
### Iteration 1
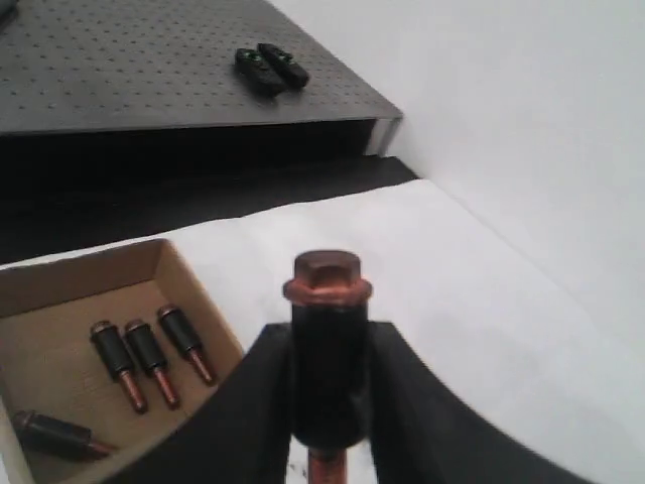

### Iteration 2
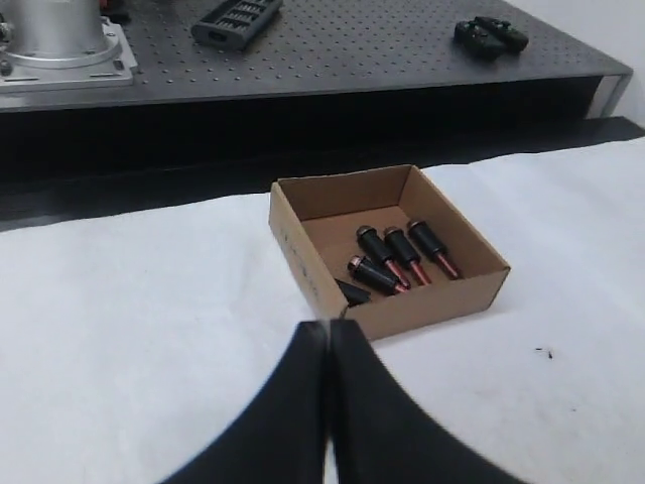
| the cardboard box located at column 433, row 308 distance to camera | 40 cm |
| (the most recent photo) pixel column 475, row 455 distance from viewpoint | 7 cm |
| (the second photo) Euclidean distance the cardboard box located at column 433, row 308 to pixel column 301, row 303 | 11 cm |
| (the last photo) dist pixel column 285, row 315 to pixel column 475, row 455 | 34 cm |
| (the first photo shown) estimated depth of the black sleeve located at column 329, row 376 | 11 cm |
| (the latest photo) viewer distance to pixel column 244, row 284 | 42 cm |
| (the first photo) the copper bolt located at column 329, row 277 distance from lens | 11 cm |
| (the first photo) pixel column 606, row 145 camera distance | 57 cm |
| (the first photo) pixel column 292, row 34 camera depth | 76 cm |
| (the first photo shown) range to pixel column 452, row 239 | 62 cm |
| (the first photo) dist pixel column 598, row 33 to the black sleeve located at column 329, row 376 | 58 cm |
